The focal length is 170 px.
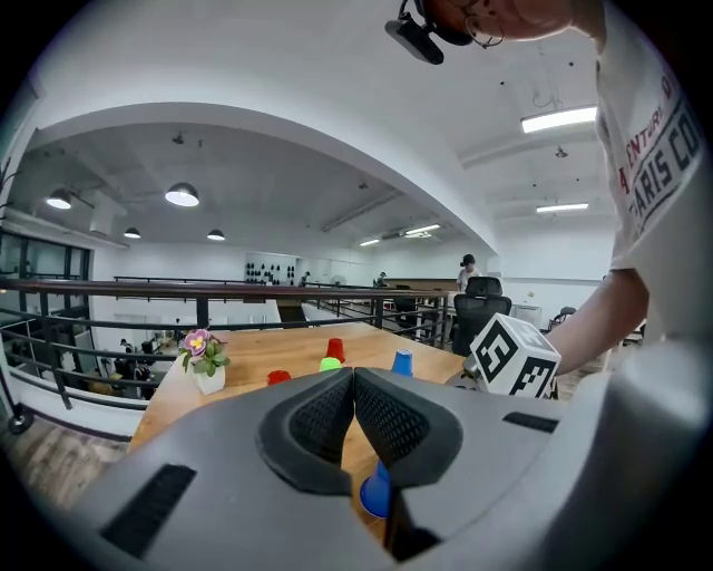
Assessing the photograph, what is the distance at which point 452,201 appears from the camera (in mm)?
2111

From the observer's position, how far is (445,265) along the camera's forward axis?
503.6cm

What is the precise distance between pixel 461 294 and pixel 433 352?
1.00 m

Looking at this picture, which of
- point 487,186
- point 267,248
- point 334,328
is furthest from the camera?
point 267,248

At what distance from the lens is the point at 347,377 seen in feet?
0.32

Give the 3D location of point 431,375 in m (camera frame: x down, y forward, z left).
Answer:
(0.287, 0.479, -0.253)

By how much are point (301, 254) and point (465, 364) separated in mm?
5716

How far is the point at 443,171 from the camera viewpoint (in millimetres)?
2042

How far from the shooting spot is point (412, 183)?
4.996 ft

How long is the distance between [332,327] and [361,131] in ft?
5.35

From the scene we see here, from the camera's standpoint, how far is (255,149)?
7.445ft

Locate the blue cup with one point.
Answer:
(374,492)

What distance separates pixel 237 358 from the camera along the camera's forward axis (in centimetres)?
47.2

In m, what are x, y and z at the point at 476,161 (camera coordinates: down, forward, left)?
(-2.263, 2.200, -2.209)

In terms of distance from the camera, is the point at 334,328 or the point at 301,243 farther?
the point at 301,243

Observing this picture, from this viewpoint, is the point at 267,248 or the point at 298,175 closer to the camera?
the point at 298,175

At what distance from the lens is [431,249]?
5.31m

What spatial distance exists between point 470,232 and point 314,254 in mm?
4582
